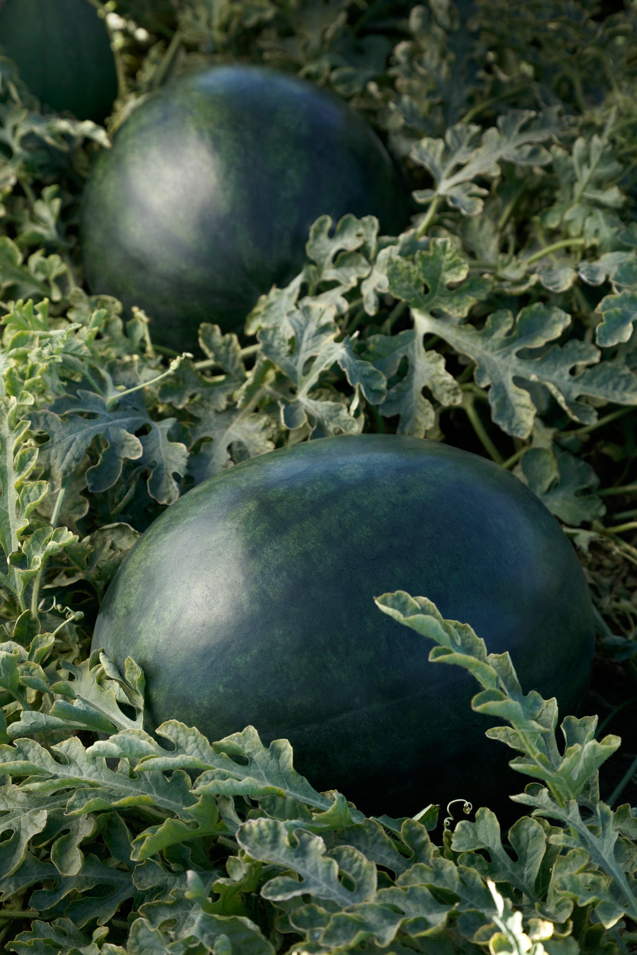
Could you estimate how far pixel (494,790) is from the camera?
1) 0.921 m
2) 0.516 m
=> 1) 0.921 m
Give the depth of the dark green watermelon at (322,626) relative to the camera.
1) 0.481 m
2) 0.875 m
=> 2) 0.875 m
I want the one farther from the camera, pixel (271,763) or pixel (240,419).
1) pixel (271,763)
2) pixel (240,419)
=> 2) pixel (240,419)
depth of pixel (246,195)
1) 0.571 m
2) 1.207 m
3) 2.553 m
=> 2) 1.207 m
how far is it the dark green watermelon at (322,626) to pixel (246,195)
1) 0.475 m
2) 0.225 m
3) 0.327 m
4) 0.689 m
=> 1) 0.475 m
